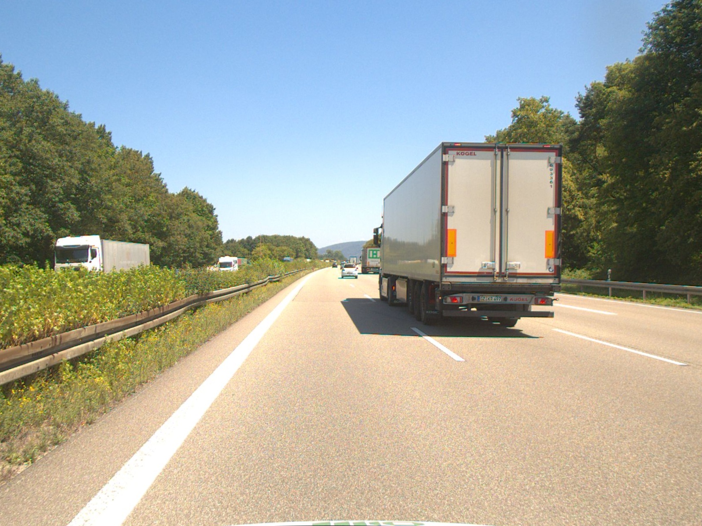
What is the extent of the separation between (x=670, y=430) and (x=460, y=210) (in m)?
7.85

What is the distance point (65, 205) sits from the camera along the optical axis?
71.7 metres

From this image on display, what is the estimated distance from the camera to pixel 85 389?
7094 mm

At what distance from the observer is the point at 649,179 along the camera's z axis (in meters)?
44.5

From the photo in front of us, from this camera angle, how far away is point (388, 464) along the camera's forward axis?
547 cm

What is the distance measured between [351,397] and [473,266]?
6.60 metres

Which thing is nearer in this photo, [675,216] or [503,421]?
[503,421]

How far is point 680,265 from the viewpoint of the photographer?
4763 cm

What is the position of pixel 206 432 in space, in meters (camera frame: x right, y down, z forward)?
(-1.30, 1.46, 6.35)

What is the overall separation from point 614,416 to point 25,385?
19.7 ft

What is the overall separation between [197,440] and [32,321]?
6.39ft

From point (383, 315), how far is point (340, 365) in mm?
10769

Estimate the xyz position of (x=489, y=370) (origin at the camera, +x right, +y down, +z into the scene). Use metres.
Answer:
(2.04, 1.51, 10.48)

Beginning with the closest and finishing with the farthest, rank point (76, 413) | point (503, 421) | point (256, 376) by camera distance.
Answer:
1. point (76, 413)
2. point (503, 421)
3. point (256, 376)

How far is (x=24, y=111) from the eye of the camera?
225 feet

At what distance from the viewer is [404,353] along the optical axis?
1221 cm

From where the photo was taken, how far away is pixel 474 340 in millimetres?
14575

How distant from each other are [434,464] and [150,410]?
10.8ft

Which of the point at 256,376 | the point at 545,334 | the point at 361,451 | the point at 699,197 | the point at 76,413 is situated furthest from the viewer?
the point at 699,197

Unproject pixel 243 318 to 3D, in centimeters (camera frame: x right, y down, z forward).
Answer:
(-294, 146, 1931)

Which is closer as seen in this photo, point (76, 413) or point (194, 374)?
point (76, 413)

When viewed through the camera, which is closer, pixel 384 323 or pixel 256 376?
pixel 256 376

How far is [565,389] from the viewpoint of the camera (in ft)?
29.1
